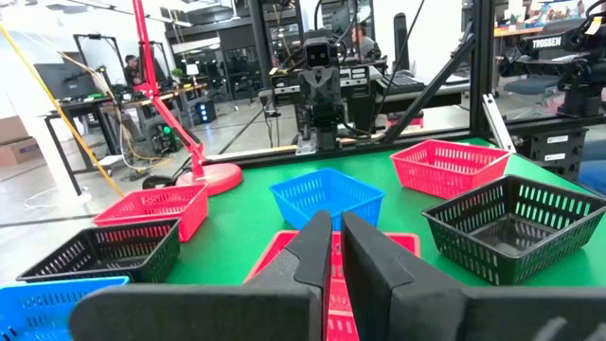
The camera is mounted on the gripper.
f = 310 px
Can you tell if the black basket at [507, 227] is to the right of your hand?
Answer:
Yep
Which is it in the photo: is the blue basket at [325, 189] to the left or to the right of the red basket at [459, 173]?
Answer:
Left
On screen, must the black basket at [507, 227] move down or up to reach the red basket at [459, 173]?
Answer:
Up
Would the fingertips move past the red basket at [459, 173] with the gripper advancing 0.2 m?
Answer:
Nope
